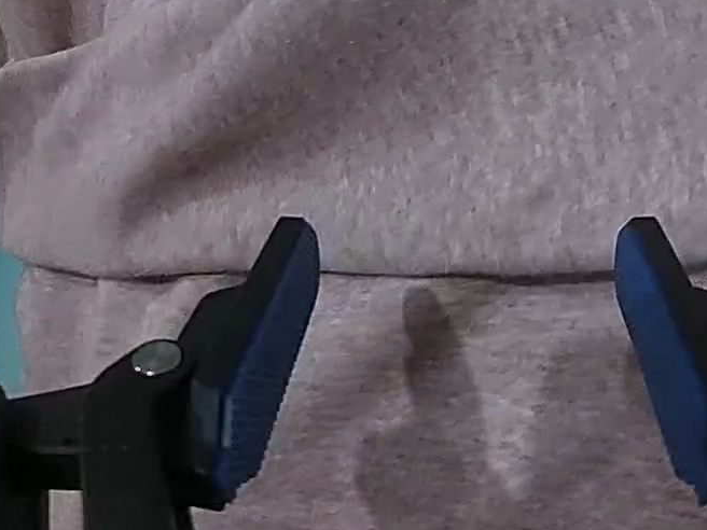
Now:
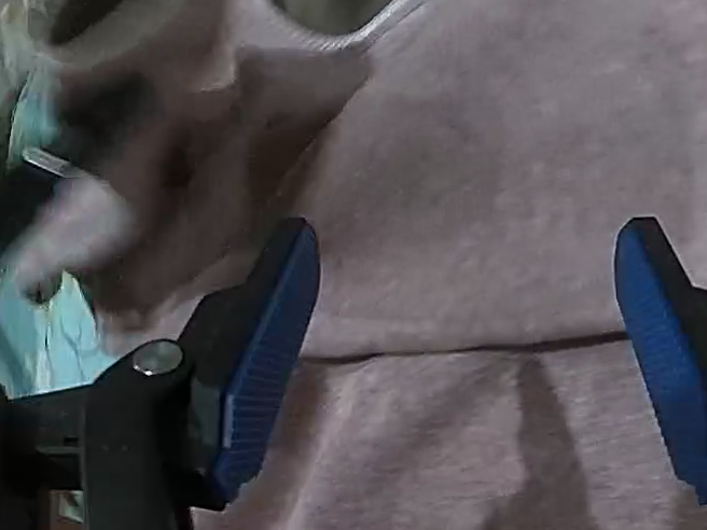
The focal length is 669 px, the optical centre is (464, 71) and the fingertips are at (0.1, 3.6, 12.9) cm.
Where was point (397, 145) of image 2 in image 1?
[366, 5]
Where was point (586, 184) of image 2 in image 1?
[611, 74]
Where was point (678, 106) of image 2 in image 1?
out of view
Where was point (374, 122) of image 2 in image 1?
out of view
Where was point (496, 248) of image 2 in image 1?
[485, 146]
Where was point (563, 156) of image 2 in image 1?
[583, 35]
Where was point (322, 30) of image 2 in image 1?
out of view
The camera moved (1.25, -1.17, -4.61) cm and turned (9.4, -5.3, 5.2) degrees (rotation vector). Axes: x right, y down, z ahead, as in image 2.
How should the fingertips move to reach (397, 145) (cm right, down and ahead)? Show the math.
Match in image 1: (366, 5)
Lens distortion: small
With the camera's turn undone = (366, 5) rotated by (-9.4, 5.3, -5.2) degrees = (428, 121)
Parallax in x = 428 - 397 = 31 px
Pixels from centre = 428 - 464 = -36 px
Depth = (focal length * move right - pixels from centre * move ahead) / parallax = (669 * 1.25 - (-36) * (-4.61)) / 31 = (836.25 - 165.96) / 31 = 670.29 / 31 = 21.6 cm
Right of the camera = (x - centre x) * depth / focal length = (397 - 464) * 21.6 / 669 = -2.2 cm
Down from the camera = (y - centre y) * depth / focal length = (145 - 71) * 21.6 / 669 = 2.4 cm
Offset = (right, down, depth) - fingertips = (-2.2, 2.4, 21.6) - (0.1, 3.6, 12.9) = (-2.3, -1.2, 8.7) cm
Between the fingers? no
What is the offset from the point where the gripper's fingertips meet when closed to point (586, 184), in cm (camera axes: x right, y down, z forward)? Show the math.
Match in image 1: (611, 74)
Lens distortion: small
With the camera's turn undone = (611, 74) rotated by (-9.4, 5.3, -5.2) degrees = (685, 169)
Parallax in x = 685 - 586 = 99 px
Pixels from centre = 685 - 464 = 221 px
Depth = (focal length * move right - pixels from centre * move ahead) / parallax = (669 * 1.25 - 221 * (-4.61)) / 99 = (836.25 - (-1018.81)) / 99 = 1855.06 / 99 = 18.7 cm
Right of the camera = (x - centre x) * depth / focal length = (586 - 464) * 18.7 / 669 = 3.4 cm
Down from the camera = (y - centre y) * depth / focal length = (184 - 71) * 18.7 / 669 = 3.2 cm
Offset = (right, down, depth) - fingertips = (3.4, 3.2, 18.7) - (0.1, 3.6, 12.9) = (3.3, -0.4, 5.8) cm
Between the fingers? no
